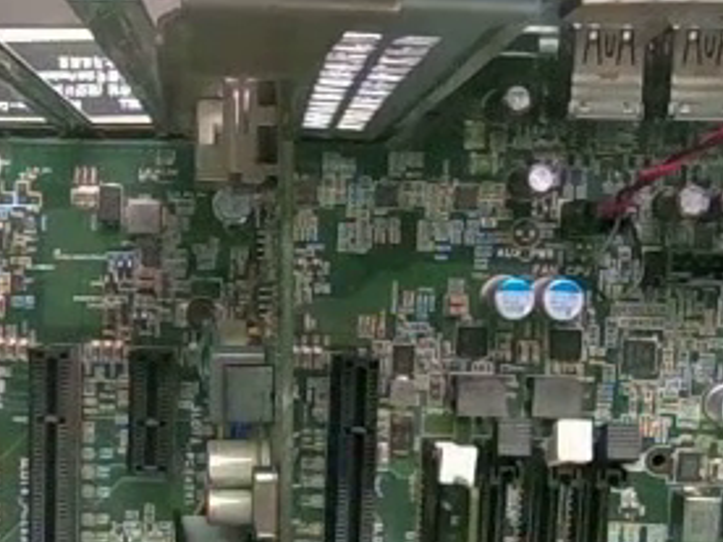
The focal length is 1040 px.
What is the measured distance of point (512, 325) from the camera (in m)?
0.22

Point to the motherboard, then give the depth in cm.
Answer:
(103, 250), 20.9 cm

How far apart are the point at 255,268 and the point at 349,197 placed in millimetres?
24

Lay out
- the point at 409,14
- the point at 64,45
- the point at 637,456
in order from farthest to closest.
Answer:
1. the point at 637,456
2. the point at 64,45
3. the point at 409,14

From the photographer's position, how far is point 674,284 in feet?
0.72

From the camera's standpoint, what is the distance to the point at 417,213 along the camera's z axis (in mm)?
216

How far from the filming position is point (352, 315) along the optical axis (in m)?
0.21

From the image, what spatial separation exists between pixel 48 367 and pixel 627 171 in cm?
12.3

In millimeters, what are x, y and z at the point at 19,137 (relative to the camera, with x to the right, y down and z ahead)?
(-71, -28, 209)

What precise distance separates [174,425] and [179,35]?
11.0cm

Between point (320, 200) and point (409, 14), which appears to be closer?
point (409, 14)

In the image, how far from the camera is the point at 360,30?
0.376 ft

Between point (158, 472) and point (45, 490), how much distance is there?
0.081ft

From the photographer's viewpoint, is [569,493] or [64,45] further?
[569,493]

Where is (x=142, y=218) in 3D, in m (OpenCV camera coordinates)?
(-0.045, -0.011, 0.208)

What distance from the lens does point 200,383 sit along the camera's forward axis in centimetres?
21.0

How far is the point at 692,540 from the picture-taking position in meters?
0.22

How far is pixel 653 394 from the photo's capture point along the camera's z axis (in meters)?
0.22
